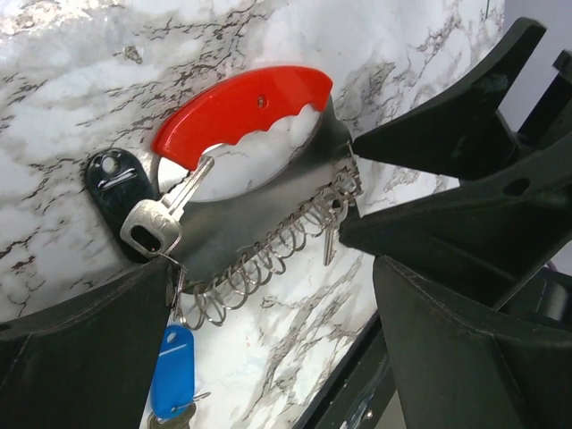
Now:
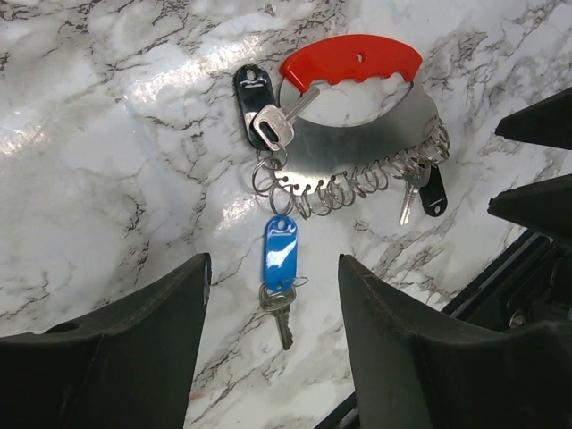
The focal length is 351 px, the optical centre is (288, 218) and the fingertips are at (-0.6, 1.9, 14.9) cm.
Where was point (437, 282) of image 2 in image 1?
[344, 327]
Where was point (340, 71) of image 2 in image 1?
[238, 127]
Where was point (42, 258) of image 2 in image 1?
out of view
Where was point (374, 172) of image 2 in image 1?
[291, 228]
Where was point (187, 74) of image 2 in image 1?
out of view
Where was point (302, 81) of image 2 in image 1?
[189, 157]
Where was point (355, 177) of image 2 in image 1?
[269, 244]
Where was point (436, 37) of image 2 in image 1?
[348, 71]
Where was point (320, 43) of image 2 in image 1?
[211, 96]
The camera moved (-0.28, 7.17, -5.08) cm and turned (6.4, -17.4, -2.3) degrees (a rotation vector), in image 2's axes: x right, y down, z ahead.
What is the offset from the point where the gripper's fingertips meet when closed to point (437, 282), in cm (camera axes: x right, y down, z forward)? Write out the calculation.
Match in image 1: (344, 327)
Lens distortion: small
With the camera's turn undone = (344, 327) rotated by (-6.4, 17.4, 2.3) degrees = (462, 391)
Parallax in y = 391 - 282 = 109 px
Pixels from centre = 391 - 218 = 173 px
Depth = (focal length * move down - pixels from centre * move ahead) / parallax = (351 * 7.17 - 173 * (-5.08)) / 109 = (2516.67 - (-878.84)) / 109 = 3395.51 / 109 = 31.2 cm
Right of the camera = (x - centre x) * depth / focal length = (437 - 288) * 31.2 / 351 = 13.2 cm
Down from the camera = (y - centre y) * depth / focal length = (282 - 218) * 31.2 / 351 = 5.7 cm
Offset = (right, down, depth) - fingertips = (13.2, 5.7, 31.2) - (-0.6, 1.9, 14.9) = (13.8, 3.8, 16.3) cm
Would closing now pinch that exact spot? no
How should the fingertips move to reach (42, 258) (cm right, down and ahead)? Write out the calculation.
Match in image 1: out of view, so can't triangulate
Estimated depth ≈ 16.2 cm
Right of the camera ≈ -11.5 cm
Down from the camera ≈ 1.9 cm
Offset = (right, down, depth) - fingertips = (-11.5, 1.9, 16.2) - (-0.6, 1.9, 14.9) = (-10.9, 0.0, 1.3) cm
Would closing now pinch that exact spot? no
